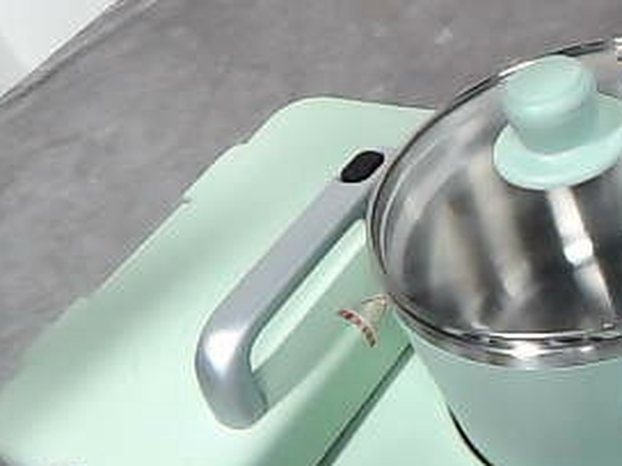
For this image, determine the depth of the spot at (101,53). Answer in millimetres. About 997 millimetres.
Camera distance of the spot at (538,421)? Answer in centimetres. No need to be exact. The spot at (538,421) sits about 34 centimetres away.
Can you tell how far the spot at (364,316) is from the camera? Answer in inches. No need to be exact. It's roughly 17 inches from the lens.
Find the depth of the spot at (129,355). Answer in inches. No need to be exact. It's 19 inches away.
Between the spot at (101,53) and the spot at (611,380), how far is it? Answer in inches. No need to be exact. 31 inches or so.
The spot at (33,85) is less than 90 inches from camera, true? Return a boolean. True
